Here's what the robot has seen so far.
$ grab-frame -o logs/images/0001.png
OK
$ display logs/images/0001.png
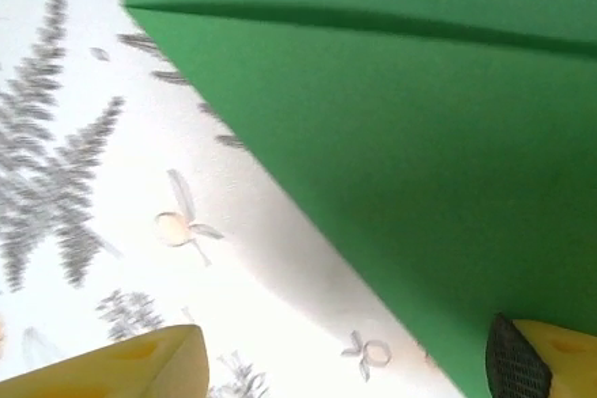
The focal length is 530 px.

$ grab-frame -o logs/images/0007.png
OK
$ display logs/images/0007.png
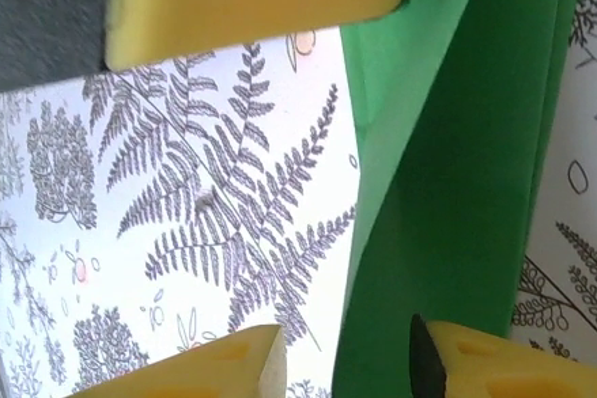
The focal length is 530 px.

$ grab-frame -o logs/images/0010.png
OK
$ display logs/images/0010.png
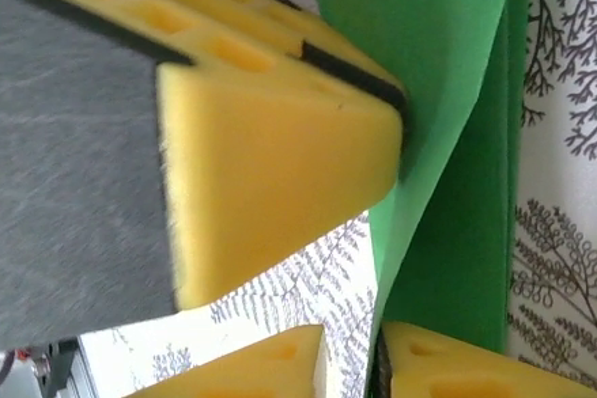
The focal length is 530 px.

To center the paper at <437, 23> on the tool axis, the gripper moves 1 cm to the right and 5 cm up.
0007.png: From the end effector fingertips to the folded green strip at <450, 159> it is 4 cm.
